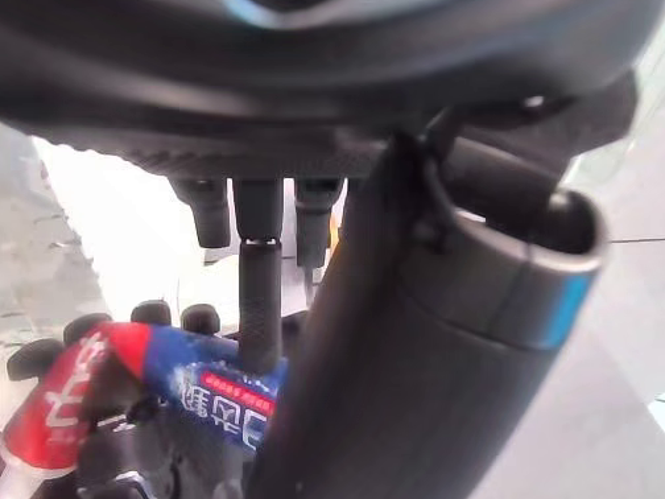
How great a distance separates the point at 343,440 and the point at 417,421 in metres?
0.014

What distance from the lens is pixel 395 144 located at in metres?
0.060

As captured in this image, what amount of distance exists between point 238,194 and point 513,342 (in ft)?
0.322

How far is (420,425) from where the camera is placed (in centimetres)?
6.3

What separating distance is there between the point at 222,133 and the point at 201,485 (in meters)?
0.127

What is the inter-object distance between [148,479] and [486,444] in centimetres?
9.6

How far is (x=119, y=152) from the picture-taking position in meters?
0.066

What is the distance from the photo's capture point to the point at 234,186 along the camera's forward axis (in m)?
0.131

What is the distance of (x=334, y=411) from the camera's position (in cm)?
6.9

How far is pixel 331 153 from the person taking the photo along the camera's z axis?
0.071 metres

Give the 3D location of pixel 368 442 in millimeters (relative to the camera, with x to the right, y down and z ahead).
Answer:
(6, 32, 67)

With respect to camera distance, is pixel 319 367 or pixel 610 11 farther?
pixel 319 367

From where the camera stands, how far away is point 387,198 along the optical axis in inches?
2.34

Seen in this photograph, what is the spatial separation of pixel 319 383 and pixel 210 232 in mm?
92

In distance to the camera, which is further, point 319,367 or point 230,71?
point 319,367

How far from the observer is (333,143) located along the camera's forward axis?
6.5 centimetres

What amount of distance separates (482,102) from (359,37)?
0.063 feet

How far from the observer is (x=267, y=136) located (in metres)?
0.059

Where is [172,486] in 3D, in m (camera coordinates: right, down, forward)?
(-0.050, 0.074, 0.121)

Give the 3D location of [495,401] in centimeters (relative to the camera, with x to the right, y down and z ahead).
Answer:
(2.3, 2.2, 5.9)
